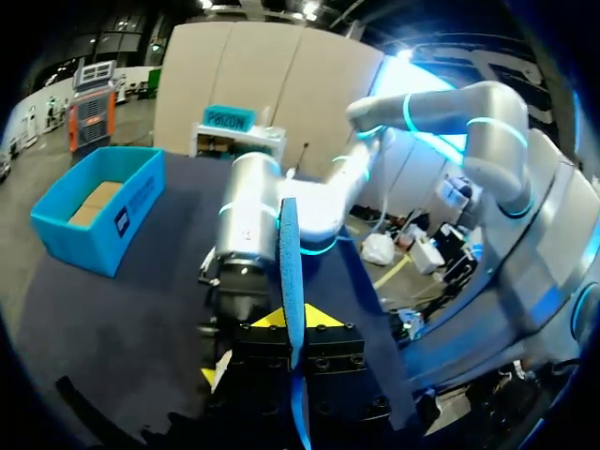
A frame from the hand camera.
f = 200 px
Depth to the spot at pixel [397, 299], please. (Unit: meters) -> approx. 1.55 m
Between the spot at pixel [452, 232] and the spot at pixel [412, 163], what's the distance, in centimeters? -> approx. 98 cm
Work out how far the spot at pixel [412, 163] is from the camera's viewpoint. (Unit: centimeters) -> approx. 207 cm
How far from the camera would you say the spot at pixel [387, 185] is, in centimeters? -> approx. 231 cm
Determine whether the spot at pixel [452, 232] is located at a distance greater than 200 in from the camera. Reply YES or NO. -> NO
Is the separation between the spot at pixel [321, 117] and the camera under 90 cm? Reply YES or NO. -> NO
